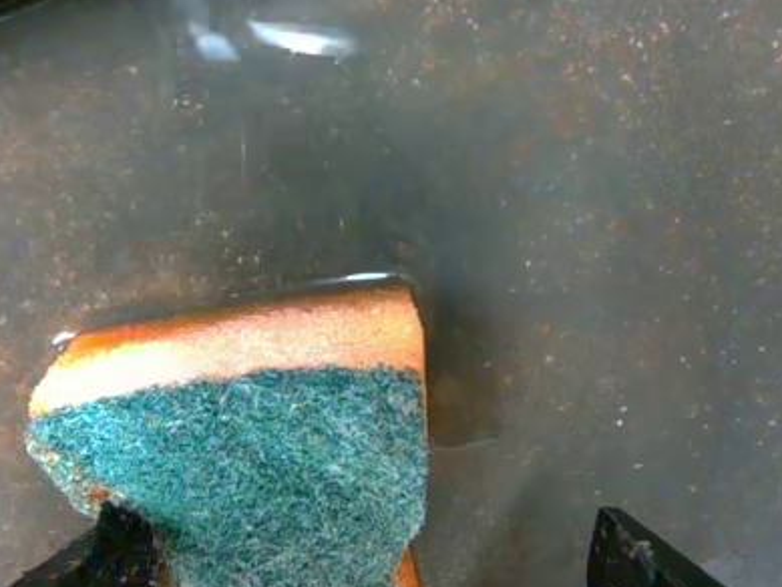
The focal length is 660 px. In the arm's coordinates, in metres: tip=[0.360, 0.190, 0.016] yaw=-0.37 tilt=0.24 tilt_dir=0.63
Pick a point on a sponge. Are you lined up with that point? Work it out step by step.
Sponge: at (230, 417)
Going straight down, the gripper lands at: (364, 546)
Offset right in the image ≈ -0.018 m
Offset up in the image ≈ 0.023 m
Image right, in the arm's axes = (cos(yaw), sin(yaw)) = (cos(-0.37), sin(-0.37)) = (0.932, -0.362)
Image up, in the arm's axes = (-sin(yaw), cos(yaw)) = (0.362, 0.932)
Move = offset right * image right + offset up * image up = -0.018 * (0.932, -0.362) + 0.023 * (0.362, 0.932) = (-0.008, 0.028) m
Goal = tip + move = (0.360, 0.190) + (-0.008, 0.028) = (0.352, 0.218) m
Length of the move = sqrt((-0.008)^2 + 0.028^2) = 0.029 m
Lined up (within 0.02 m)? 0.029 >= 0.02, so no
